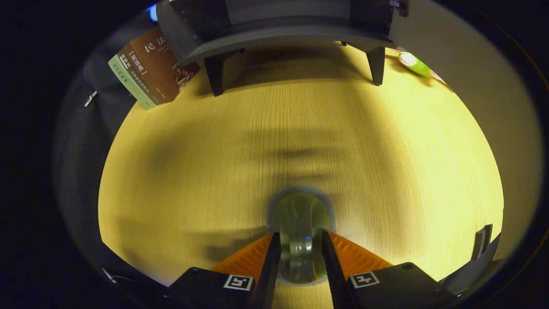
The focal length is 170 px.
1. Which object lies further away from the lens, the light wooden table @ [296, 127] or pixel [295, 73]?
pixel [295, 73]
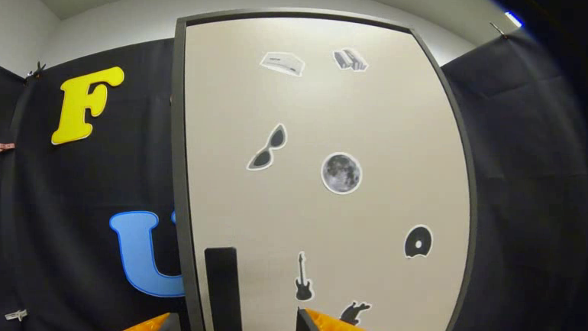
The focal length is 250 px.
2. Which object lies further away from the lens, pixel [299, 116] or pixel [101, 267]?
pixel [101, 267]
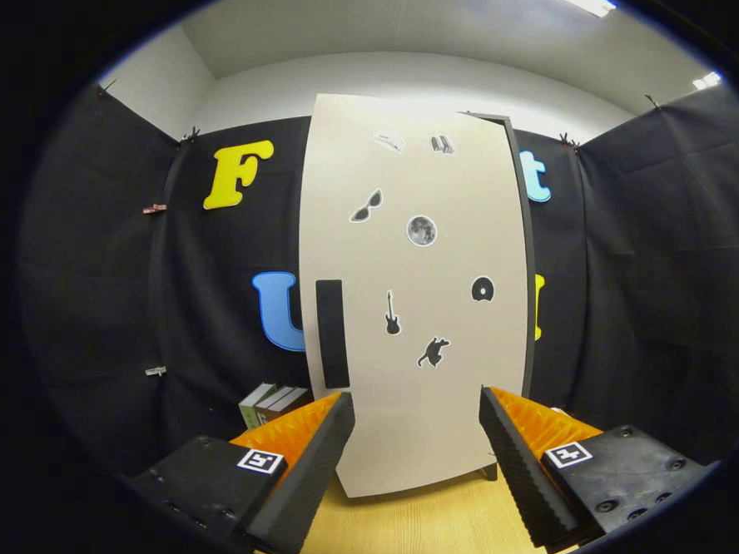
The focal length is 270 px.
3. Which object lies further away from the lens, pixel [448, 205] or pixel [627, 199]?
pixel [627, 199]
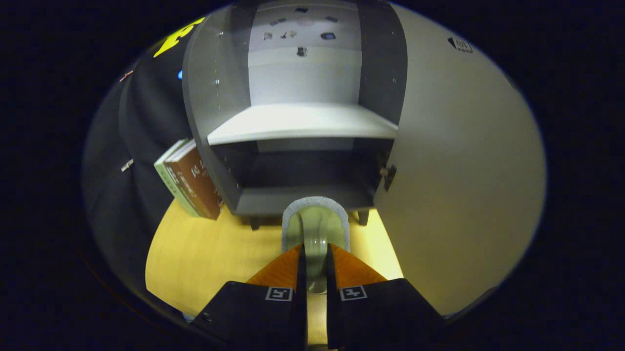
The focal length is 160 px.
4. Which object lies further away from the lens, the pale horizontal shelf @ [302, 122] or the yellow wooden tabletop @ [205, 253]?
yellow wooden tabletop
